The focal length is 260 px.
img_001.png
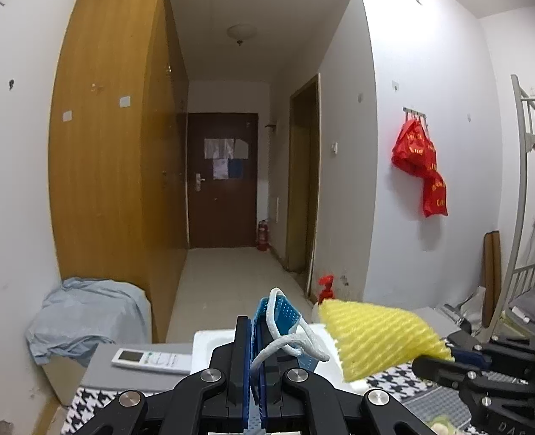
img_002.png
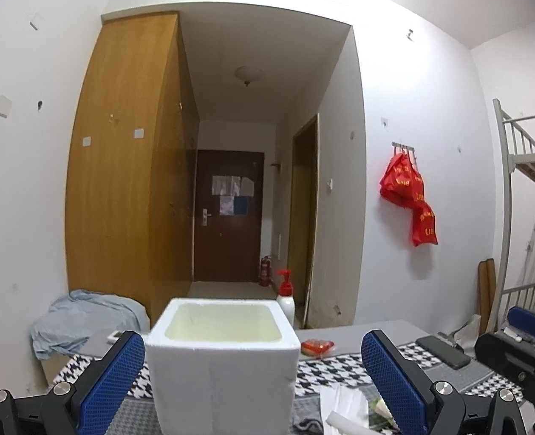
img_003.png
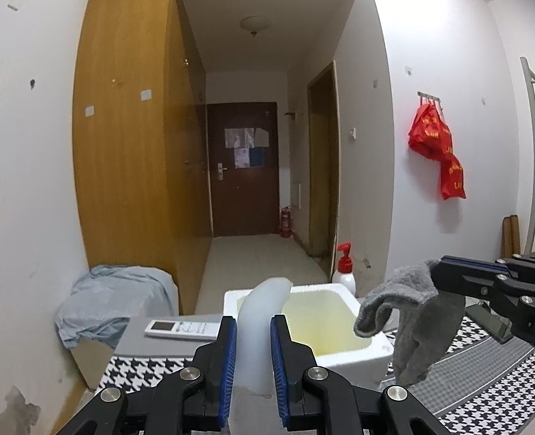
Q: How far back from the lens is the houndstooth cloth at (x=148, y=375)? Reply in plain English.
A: About 0.37 m.
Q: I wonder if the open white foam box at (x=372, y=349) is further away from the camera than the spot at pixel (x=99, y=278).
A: Nope
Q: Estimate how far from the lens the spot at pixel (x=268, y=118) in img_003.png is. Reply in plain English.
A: That's 3.74 m.
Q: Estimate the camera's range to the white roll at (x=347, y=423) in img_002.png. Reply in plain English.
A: It's roughly 0.27 m from the lens.
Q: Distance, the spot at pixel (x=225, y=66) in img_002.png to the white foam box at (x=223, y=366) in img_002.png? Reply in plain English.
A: Around 2.73 m, point to point.
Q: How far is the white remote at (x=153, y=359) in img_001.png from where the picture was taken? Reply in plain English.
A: It's 0.42 m away.
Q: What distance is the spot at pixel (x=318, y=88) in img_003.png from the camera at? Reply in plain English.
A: Estimated at 2.54 m.
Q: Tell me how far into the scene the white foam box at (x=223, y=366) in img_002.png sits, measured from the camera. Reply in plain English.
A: Its depth is about 0.25 m.
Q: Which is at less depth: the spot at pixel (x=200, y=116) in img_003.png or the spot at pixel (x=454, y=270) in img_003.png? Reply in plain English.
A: Should be the spot at pixel (x=454, y=270) in img_003.png.
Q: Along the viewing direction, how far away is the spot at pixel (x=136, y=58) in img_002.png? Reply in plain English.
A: About 1.34 m.
